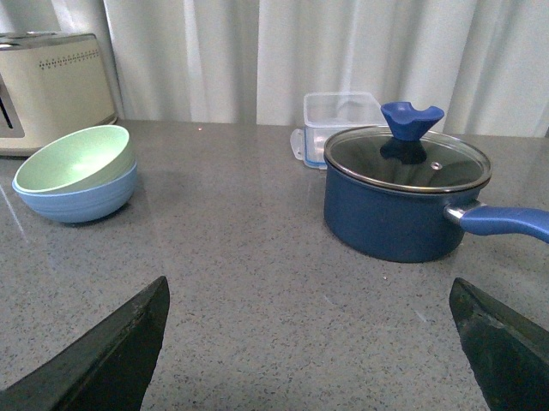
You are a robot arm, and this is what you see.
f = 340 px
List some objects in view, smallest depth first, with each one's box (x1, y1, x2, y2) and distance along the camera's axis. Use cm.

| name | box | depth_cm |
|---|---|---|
| blue pot with lid | [324, 102, 549, 263] | 29.5 |
| light blue bowl | [12, 162, 137, 223] | 37.0 |
| light green bowl | [13, 125, 135, 194] | 44.8 |
| clear plastic container | [291, 92, 387, 170] | 70.5 |

